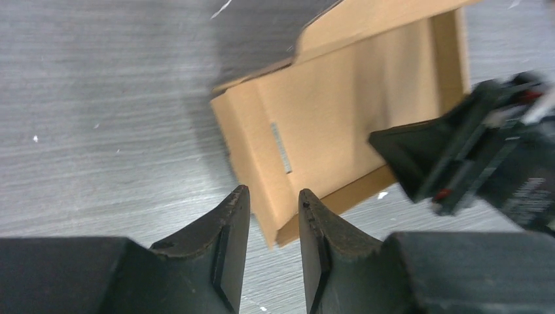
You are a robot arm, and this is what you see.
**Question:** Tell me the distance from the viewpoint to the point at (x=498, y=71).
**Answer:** 13.4 inches.

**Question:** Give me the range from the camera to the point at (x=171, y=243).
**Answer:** 2.9 inches.

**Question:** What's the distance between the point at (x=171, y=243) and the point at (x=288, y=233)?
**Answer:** 7.5 inches.

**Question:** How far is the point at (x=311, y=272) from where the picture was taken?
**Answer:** 3.4 inches.

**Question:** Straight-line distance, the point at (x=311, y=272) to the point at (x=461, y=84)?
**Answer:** 11.5 inches.

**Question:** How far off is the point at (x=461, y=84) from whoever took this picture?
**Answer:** 11.4 inches.

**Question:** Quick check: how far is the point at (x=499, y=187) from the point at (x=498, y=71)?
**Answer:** 9.6 inches.

